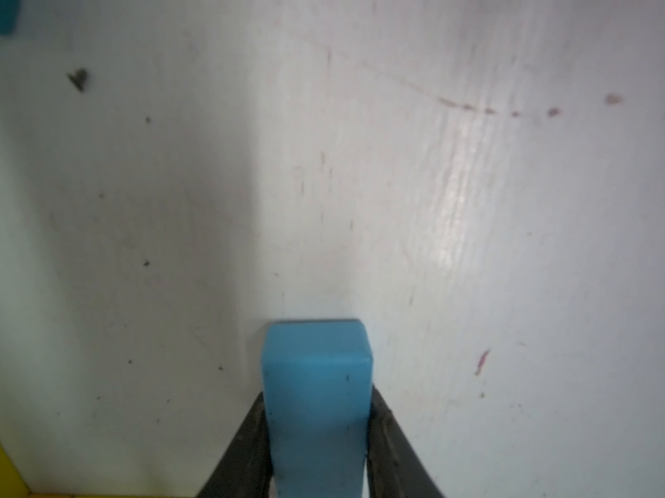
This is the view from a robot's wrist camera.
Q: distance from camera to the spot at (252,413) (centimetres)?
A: 8.1
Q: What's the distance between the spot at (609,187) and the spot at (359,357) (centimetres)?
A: 7.1
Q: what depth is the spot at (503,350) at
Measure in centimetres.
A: 8.9
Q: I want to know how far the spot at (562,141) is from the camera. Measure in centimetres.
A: 6.5
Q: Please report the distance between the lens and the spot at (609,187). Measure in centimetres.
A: 7.0
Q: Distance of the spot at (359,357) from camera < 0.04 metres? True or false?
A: false
